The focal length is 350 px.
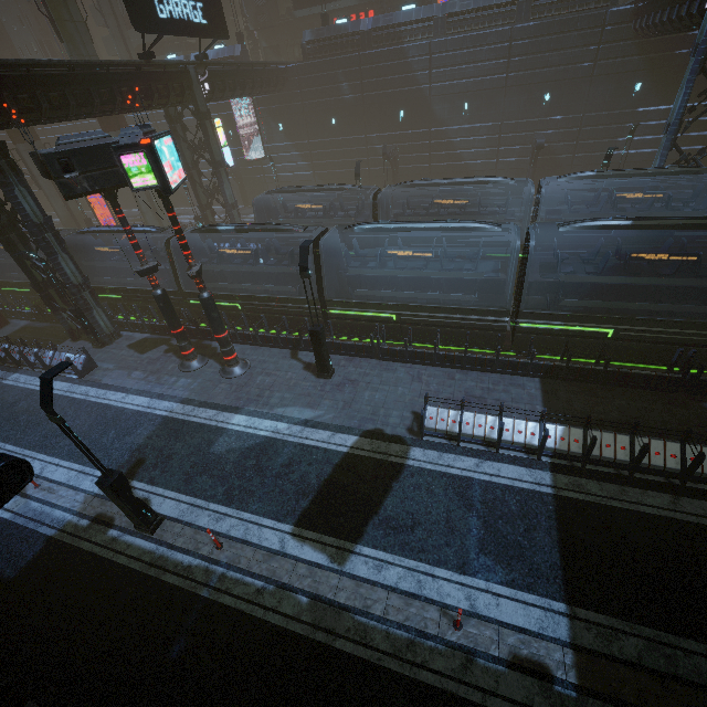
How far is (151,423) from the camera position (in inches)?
561

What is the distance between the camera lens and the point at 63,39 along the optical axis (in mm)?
24391

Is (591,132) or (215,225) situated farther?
(591,132)

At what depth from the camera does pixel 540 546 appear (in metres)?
9.02

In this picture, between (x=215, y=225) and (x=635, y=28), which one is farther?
(x=635, y=28)

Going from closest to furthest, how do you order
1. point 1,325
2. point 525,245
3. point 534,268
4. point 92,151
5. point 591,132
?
point 92,151 → point 525,245 → point 534,268 → point 1,325 → point 591,132

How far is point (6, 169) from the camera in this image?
48.4ft

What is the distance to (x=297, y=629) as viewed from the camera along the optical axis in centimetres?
823

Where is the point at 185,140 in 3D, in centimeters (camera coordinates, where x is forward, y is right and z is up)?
(2523, -1203, 1518)

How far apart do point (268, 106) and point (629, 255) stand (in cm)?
3557

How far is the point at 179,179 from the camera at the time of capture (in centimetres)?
1198

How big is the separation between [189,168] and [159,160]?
19456 millimetres

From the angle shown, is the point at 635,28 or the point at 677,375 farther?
the point at 635,28

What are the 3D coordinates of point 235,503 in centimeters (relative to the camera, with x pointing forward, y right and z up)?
(1099, -366, -465)

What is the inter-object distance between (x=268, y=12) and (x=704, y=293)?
4914cm

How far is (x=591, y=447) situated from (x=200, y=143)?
1186 inches

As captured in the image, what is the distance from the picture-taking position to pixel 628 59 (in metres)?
25.3

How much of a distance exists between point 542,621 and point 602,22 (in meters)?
36.0

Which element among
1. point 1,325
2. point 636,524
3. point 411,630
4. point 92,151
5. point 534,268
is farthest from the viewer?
point 1,325

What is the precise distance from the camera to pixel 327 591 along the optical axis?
8750 millimetres

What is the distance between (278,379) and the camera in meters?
15.5

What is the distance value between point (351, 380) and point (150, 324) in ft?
40.5

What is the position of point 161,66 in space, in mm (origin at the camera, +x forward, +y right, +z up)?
(22031, -11945, 17866)
